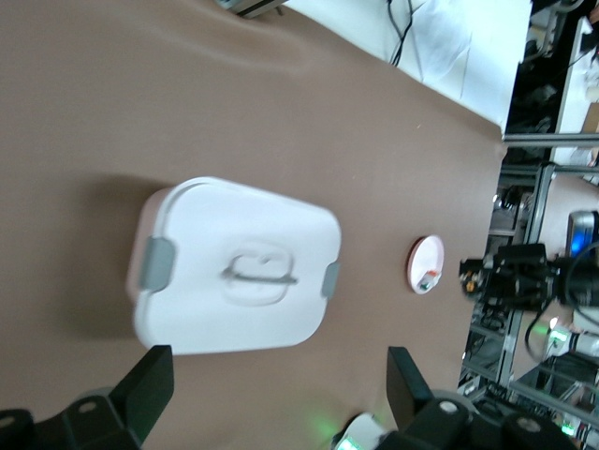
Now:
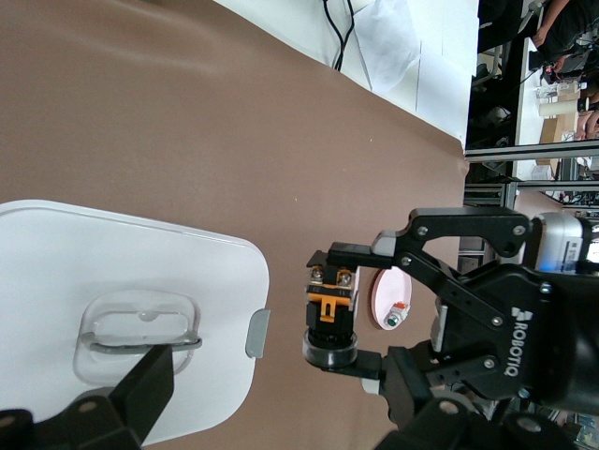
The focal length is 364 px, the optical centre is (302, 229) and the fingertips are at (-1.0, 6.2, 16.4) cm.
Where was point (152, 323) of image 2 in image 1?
[265, 266]
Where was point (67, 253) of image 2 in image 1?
[222, 214]
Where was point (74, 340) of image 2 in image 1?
[222, 272]
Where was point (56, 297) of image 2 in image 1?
[215, 243]
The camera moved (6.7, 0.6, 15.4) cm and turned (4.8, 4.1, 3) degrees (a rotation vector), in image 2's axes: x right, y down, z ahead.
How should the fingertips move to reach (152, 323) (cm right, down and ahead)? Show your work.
Match in image 1: (265, 266)
Lens distortion: small
Corrected for the turn = (265, 266) rotated by (-4.8, -4.1, -3) degrees = (241, 300)
Parallax in x = 241 − 152 = 89 px
Pixels from centre = 241 − 302 = -61 px
Depth = (focal length × move right − pixels from centre × move ahead) / parallax = (364 × 6.7 − (-61) × 15.4) / 89 = (2438.8 − (-939.4)) / 89 = 3378.2 / 89 = 38.0 cm
Right of the camera ≈ -15.8 cm
Down from the camera ≈ 10.0 cm
From the fingertips = (right, down, depth) − fingertips = (-15.8, 10.0, 38.0) − (-1.0, 6.2, 16.4) = (-14.8, 3.8, 21.6) cm
Between the fingers? no
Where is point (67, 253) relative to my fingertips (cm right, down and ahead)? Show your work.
Match in image 1: (222, 214)
Lens distortion: small
Corrected for the turn = (222, 214) rotated by (-4.8, -4.1, -3) degrees = (194, 249)
Parallax in x = 194 − 67 = 127 px
Pixels from centre = 194 − 302 = -108 px
Depth = (focal length × move right − pixels from centre × move ahead) / parallax = (364 × 6.7 − (-108) × 15.4) / 127 = (2438.8 − (-1663.2)) / 127 = 4102 / 127 = 32.3 cm
Right of the camera ≈ -21.1 cm
Down from the camera ≈ 2.2 cm
From the fingertips = (right, down, depth) − fingertips = (-21.1, 2.2, 32.3) − (-1.0, 6.2, 16.4) = (-20.1, -4.0, 15.9) cm
Between the fingers? no
